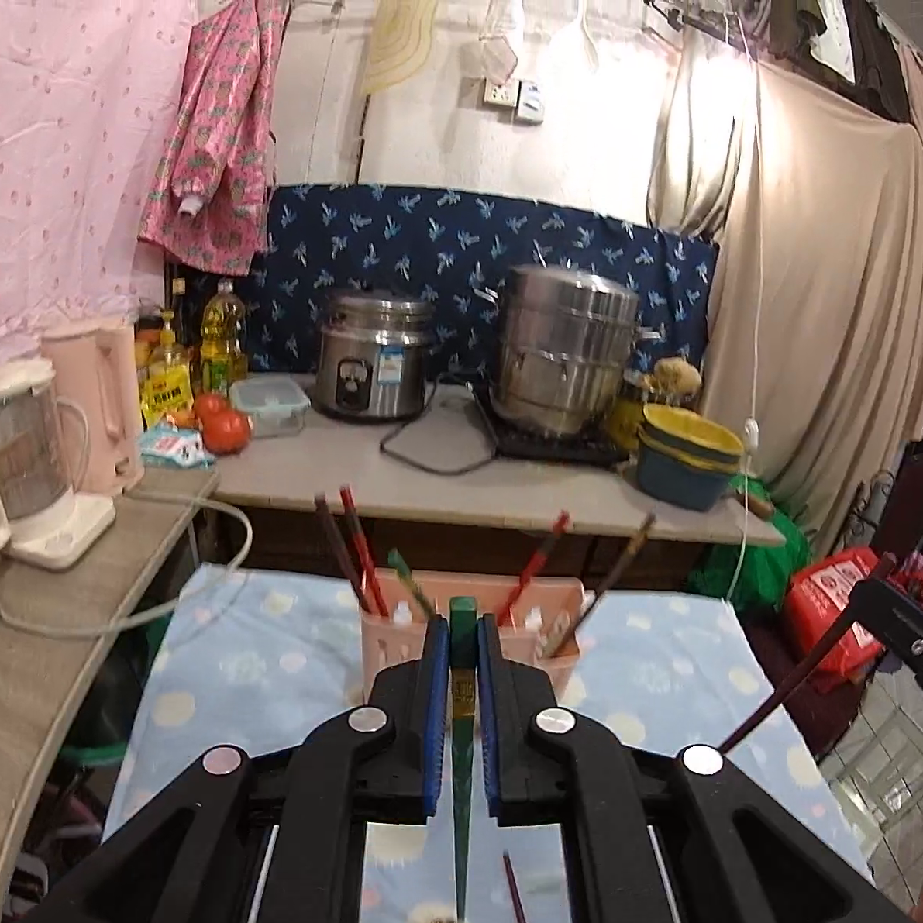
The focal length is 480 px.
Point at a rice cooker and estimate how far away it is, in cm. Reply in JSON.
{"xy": [373, 357], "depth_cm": 88.2}
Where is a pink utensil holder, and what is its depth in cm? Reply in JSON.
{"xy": [551, 621], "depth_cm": 42.7}
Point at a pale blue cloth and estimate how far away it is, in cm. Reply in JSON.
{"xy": [276, 659], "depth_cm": 45.7}
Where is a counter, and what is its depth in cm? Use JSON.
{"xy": [462, 481], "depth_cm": 80.8}
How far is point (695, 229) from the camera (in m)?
1.036
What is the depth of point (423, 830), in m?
0.321
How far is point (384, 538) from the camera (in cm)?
83.2
